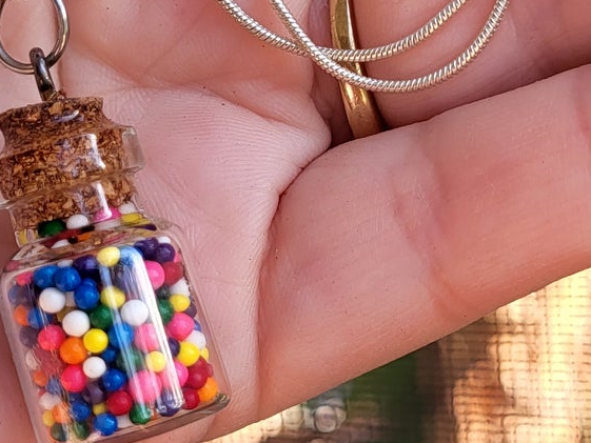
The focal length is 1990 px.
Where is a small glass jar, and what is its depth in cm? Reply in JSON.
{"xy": [95, 285], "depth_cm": 15.5}
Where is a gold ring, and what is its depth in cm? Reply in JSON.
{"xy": [345, 40], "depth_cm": 17.9}
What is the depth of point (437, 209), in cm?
16.7
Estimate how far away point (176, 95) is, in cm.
17.7
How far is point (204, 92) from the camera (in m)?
0.177
